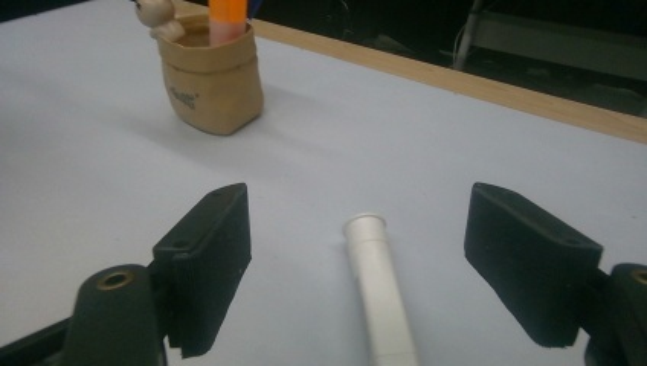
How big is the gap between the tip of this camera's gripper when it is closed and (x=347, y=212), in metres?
0.12

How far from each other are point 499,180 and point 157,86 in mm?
341

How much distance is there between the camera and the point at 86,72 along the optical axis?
0.37 m

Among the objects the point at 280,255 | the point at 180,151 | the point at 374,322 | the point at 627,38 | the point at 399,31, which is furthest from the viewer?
the point at 399,31

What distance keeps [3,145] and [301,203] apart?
25.7cm

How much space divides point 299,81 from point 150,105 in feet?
0.50

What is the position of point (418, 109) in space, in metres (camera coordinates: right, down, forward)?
(0.093, -0.072, 0.326)

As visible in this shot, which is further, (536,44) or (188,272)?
(536,44)

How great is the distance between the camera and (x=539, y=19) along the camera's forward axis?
158.3cm

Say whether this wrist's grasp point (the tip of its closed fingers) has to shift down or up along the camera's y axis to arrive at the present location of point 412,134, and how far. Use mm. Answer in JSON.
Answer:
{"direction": "up", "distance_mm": 49}

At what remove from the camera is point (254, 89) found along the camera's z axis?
281mm

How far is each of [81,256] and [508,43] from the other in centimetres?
172.9

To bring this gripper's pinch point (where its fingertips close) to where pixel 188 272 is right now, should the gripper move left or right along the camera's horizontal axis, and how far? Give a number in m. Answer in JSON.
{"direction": "left", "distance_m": 0.035}

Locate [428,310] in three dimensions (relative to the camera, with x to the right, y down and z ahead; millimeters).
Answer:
(55, 68, 175)

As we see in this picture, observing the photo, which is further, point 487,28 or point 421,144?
point 487,28

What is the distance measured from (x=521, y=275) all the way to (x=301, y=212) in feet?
0.53

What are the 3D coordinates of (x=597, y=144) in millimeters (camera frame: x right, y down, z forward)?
(239, -34, 288)

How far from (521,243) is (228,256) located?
6.8 centimetres

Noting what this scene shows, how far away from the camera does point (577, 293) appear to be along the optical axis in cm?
6.6

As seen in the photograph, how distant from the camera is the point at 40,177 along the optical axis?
0.25m

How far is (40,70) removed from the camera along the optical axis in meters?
0.37

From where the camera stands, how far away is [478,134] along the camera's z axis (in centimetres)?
29.5

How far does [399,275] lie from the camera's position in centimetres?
19.1

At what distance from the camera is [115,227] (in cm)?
21.3

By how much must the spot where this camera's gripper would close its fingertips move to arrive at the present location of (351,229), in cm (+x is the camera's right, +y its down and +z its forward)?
(0.7, 2.0, 7.8)

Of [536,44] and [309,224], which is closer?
[309,224]

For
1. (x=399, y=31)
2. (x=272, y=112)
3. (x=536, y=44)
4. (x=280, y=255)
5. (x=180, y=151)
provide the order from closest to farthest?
(x=280, y=255), (x=180, y=151), (x=272, y=112), (x=536, y=44), (x=399, y=31)
